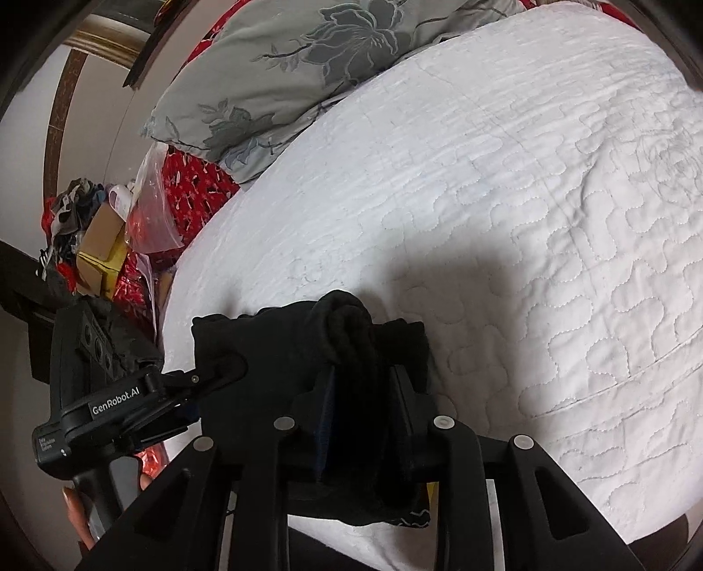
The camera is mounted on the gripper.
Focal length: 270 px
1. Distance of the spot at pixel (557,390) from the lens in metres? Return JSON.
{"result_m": 0.099}
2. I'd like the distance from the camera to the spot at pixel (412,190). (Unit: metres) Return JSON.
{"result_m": 0.187}
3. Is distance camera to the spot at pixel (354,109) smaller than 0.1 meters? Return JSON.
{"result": false}
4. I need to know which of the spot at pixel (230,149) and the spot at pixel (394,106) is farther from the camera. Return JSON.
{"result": "spot at pixel (230,149)"}
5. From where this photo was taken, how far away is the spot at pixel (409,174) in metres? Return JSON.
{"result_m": 0.194}
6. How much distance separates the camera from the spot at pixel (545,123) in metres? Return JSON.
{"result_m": 0.128}
